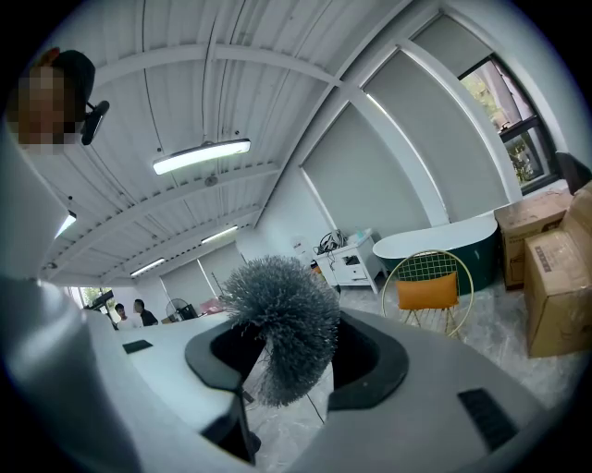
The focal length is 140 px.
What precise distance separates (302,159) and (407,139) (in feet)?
5.83

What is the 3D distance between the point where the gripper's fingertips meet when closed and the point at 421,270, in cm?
100.7

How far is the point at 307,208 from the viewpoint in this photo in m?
2.84

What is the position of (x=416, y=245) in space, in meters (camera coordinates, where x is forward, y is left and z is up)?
(1.177, -1.224, -0.078)

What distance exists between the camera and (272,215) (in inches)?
157.75

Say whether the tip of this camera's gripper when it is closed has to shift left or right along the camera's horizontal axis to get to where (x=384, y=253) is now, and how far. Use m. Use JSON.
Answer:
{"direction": "right", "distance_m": 0.923}

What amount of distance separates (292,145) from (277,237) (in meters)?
2.73

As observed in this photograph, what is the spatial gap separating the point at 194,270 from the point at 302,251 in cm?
324.6

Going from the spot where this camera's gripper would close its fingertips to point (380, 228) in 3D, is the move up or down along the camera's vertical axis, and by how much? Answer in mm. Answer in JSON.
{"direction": "up", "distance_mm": 186}

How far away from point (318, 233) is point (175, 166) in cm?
255.9

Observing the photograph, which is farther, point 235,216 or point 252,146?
point 235,216

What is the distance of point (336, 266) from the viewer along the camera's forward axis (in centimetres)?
212.2

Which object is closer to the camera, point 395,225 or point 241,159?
point 395,225

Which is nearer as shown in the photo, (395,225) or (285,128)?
(395,225)

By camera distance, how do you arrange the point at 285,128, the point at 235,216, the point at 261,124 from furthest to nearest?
the point at 235,216
the point at 285,128
the point at 261,124

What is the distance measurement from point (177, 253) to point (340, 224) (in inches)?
170.01

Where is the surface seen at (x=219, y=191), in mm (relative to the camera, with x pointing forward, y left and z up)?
(2530, 1555, 927)

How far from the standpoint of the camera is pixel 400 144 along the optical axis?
4.000 feet

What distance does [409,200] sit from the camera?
1.43 metres

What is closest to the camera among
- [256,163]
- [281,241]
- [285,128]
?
[285,128]

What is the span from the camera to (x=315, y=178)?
243.4cm

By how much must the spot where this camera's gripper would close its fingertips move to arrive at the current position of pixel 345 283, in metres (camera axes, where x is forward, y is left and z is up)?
(1.982, -0.771, -0.667)

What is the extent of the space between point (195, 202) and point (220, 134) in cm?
153.2

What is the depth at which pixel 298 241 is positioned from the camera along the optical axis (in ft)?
11.31

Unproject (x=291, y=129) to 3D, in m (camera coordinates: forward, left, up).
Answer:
(1.985, 0.088, 1.795)

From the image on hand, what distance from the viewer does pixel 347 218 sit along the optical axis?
2.26 m

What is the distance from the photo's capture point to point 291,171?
2763 millimetres
